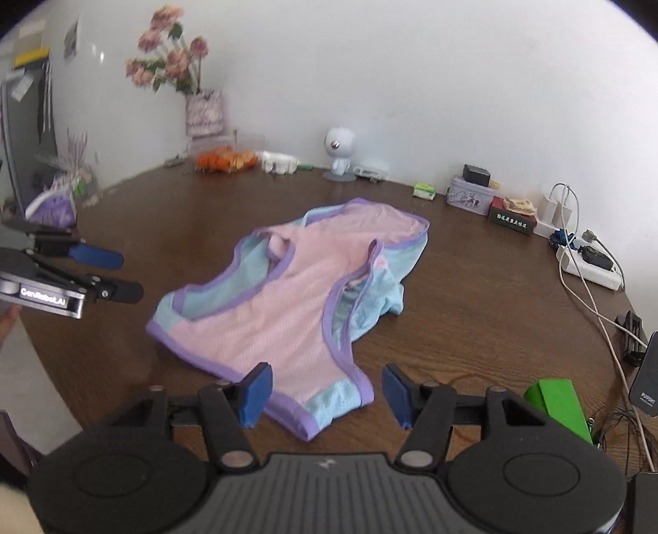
* **point (294,187) camera depth:** 666 mm
* **distant one of point (378,372), point (186,107):** point (186,107)
* **3D distance between point (589,284) and point (465,348):** 374 mm
* **depth of point (93,361):** 256 mm
* **point (465,348) distance from lens:** 301 mm
* **sensor-to-point (139,311) distance:** 324 mm
